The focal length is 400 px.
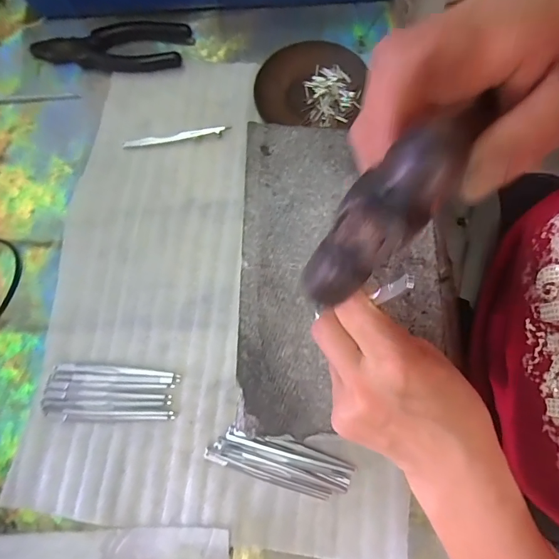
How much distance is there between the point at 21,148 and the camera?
40.5cm

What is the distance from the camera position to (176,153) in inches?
15.40

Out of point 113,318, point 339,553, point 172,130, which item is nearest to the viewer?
point 339,553

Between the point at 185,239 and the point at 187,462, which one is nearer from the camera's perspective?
the point at 187,462

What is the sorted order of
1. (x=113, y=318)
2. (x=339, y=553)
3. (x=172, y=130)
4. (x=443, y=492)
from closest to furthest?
(x=443, y=492)
(x=339, y=553)
(x=113, y=318)
(x=172, y=130)

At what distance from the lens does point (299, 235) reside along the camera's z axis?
31.0cm

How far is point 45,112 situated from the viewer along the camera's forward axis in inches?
16.32

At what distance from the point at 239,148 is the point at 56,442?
308 mm

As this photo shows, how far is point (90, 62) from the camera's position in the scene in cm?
41.7

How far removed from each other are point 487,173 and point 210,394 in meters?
0.272

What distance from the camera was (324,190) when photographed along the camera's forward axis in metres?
0.319

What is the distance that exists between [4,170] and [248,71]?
0.872ft

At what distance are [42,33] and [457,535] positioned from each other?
1.949 feet

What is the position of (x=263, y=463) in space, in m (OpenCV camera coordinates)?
(-0.013, 0.145, 0.313)

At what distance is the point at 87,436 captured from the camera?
329mm

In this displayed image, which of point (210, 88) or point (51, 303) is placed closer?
point (51, 303)

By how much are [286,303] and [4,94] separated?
390 millimetres

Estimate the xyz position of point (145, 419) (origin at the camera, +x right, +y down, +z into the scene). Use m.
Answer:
(-0.112, 0.116, 0.329)

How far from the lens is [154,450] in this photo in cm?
32.5

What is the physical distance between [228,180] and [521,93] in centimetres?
28.0

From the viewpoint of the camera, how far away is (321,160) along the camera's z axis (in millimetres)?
326

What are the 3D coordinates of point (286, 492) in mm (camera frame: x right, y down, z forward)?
(6, 170, 315)
